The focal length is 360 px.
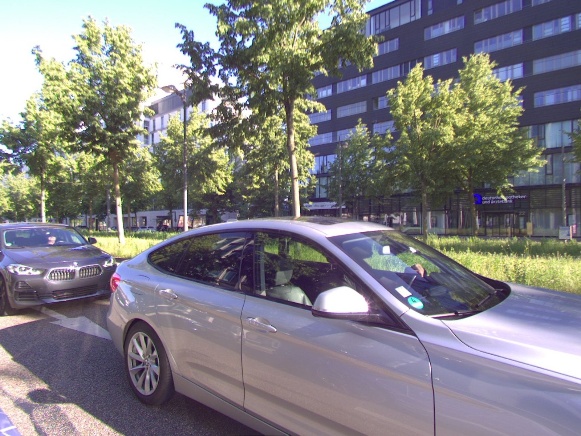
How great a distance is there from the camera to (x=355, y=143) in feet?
111

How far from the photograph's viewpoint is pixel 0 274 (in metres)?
5.78

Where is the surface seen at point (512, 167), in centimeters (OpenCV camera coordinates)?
(1530, -343, 2627)

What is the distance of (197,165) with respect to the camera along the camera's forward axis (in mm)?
28772

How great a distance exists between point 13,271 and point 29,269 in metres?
0.22

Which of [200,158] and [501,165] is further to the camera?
[200,158]

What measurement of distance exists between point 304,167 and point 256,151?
4.59 meters

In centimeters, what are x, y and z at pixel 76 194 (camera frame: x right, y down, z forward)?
(-2675, -281, 4342)

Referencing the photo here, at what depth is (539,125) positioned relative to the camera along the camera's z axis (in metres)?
37.5

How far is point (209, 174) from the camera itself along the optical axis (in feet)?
103

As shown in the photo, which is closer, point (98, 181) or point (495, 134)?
point (495, 134)

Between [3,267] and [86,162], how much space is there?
41675 millimetres

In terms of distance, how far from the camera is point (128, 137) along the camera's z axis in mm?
14933

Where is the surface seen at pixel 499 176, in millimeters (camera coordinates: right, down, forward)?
(14951, -2916, 27205)

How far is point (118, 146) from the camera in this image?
15119 mm

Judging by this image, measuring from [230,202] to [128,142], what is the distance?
3051 cm

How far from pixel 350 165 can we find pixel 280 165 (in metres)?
9.04

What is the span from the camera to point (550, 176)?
121ft

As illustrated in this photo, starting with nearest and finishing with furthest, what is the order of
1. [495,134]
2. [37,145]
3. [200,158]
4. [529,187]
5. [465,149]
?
1. [465,149]
2. [37,145]
3. [495,134]
4. [200,158]
5. [529,187]

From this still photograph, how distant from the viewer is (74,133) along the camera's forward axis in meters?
15.7

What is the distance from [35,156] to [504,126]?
30743mm

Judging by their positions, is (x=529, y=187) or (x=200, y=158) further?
(x=529, y=187)

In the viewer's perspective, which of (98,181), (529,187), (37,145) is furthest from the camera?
(98,181)
